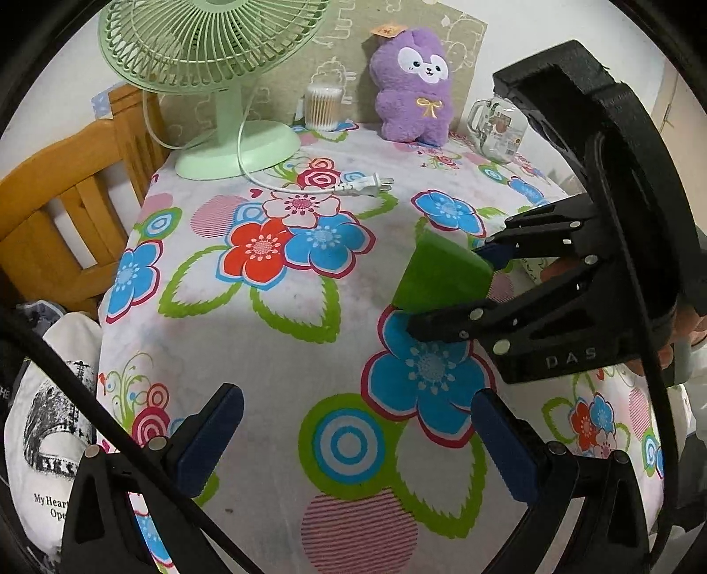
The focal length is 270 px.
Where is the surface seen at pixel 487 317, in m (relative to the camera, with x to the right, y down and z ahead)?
(0.058, 0.004, 0.110)

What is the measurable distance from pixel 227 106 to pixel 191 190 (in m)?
0.116

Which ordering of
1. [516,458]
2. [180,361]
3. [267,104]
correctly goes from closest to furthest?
[516,458] < [180,361] < [267,104]

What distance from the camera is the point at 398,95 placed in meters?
0.305

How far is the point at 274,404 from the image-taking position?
133mm

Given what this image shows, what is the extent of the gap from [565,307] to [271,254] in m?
0.185

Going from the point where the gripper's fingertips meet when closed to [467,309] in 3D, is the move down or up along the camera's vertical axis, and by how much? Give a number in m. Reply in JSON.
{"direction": "up", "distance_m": 0.034}

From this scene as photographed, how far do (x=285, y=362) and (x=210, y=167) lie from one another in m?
0.249

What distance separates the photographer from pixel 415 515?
4.18 inches

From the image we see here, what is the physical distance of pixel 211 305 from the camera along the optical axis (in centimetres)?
16.1

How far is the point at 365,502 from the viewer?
109 mm

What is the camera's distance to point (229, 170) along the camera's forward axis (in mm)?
251

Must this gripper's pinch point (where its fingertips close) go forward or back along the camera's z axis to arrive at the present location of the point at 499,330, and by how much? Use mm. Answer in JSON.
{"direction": "back", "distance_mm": 27}

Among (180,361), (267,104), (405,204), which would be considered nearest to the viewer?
(180,361)

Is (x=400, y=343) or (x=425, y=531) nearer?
(x=425, y=531)

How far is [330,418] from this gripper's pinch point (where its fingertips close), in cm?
2.6

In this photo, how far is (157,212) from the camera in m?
0.212

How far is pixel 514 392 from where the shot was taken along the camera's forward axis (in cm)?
15.1

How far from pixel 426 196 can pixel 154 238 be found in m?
0.275

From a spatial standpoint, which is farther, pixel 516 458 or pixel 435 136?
pixel 435 136

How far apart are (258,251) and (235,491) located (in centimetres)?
16.3

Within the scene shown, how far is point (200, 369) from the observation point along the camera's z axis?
0.136 m

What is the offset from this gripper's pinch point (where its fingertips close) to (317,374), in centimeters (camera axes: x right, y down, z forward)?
(-2.1, 0.2, 1.6)

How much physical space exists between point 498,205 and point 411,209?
0.437 feet

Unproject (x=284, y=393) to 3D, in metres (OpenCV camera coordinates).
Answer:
(-0.038, 0.046, 0.137)

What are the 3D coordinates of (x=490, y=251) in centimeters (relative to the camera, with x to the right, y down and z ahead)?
(8.5, -3.6, 15.6)

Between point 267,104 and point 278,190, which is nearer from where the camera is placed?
point 278,190
